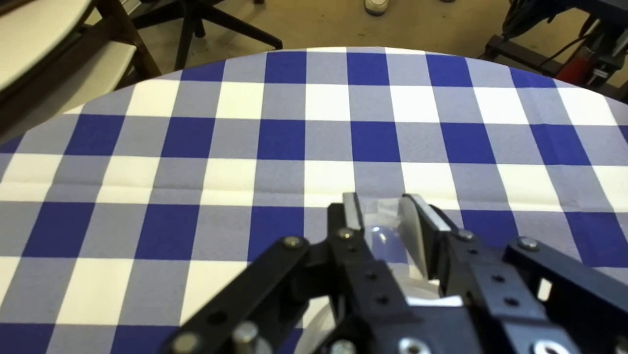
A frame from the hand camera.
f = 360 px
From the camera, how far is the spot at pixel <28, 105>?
That's 64.7cm.

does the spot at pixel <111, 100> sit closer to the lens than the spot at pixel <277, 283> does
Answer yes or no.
No.

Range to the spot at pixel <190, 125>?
32.0cm from the camera.

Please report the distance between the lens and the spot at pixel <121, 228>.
Maybe 27.0cm.

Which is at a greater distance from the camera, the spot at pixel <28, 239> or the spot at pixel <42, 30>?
The spot at pixel <42, 30>, I'd say.

